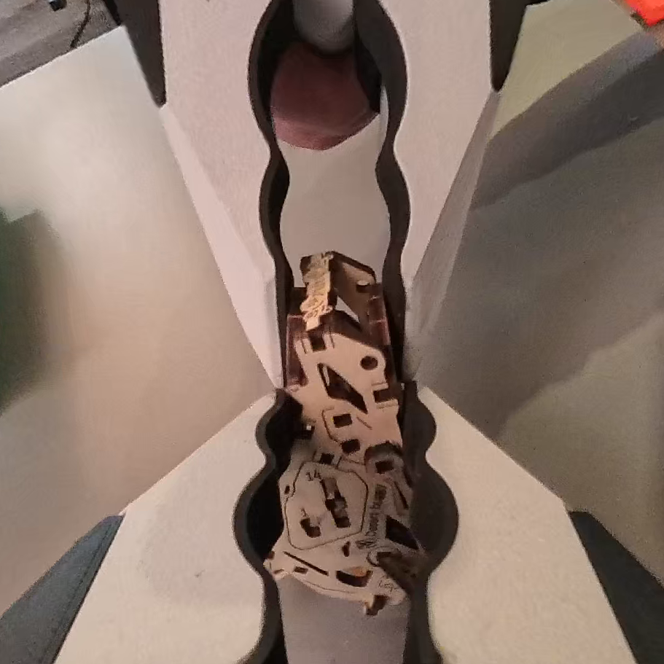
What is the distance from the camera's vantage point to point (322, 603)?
189 millimetres

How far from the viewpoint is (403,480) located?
132 millimetres

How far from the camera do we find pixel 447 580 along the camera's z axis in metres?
0.075

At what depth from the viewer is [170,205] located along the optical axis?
34.4 centimetres

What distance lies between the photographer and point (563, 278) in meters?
0.242

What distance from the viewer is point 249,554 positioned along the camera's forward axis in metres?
0.082

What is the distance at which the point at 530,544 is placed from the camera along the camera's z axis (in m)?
0.081

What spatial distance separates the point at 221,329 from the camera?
0.279 metres

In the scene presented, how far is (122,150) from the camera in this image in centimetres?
38.8
